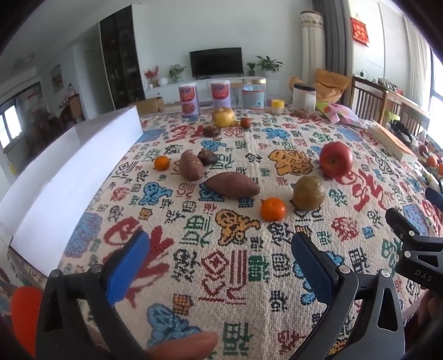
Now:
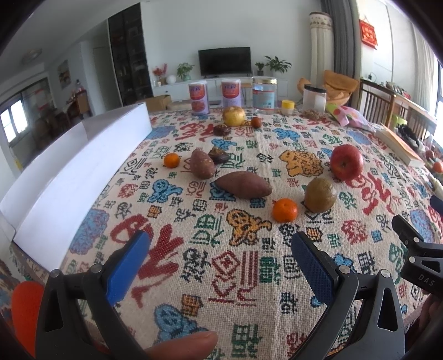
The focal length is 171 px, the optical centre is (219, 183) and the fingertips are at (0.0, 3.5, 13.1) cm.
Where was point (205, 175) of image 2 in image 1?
[194, 176]
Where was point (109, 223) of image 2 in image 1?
[102, 227]
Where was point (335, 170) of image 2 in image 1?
[324, 168]
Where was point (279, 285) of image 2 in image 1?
[268, 283]
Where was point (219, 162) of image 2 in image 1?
[208, 163]
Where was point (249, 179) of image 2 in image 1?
[237, 179]
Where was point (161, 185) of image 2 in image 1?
[151, 188]
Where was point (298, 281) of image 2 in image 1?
[287, 279]
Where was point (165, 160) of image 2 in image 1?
[156, 162]
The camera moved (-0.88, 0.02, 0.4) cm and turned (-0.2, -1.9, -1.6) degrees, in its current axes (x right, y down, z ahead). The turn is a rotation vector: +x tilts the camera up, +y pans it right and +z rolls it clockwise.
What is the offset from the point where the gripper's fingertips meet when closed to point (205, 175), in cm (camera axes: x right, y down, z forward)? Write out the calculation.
Same point in image 1: (194, 176)
Lens distortion: small
Corrected for the turn = (194, 176) rotated by (0.2, 1.9, 1.6) degrees = (200, 175)
Shift in x = 200 − 205 = -5 px, too small to triangulate
Depth ≈ 27.0 cm
Right of the camera = (x − centre x) × depth / focal length = (205 − 219) × 27.0 / 171 = -2.2 cm
Down from the camera = (y − centre y) × depth / focal length = (175 − 183) × 27.0 / 171 = -1.3 cm
From the fingertips = (right, down, depth) − fingertips = (-2.2, -1.3, 27.0) − (0.0, 3.5, 13.1) = (-2.2, -4.8, 13.9) cm
Between the fingers? no
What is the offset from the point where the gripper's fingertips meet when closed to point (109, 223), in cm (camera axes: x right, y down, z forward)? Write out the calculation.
Same point in image 1: (102, 227)
Lens distortion: too large to triangulate
Depth ≈ 22.8 cm
Right of the camera ≈ -17.5 cm
Down from the camera ≈ 6.5 cm
From the fingertips = (right, down, depth) − fingertips = (-17.5, 6.5, 22.8) − (0.0, 3.5, 13.1) = (-17.5, 3.0, 9.7) cm
Between the fingers? no
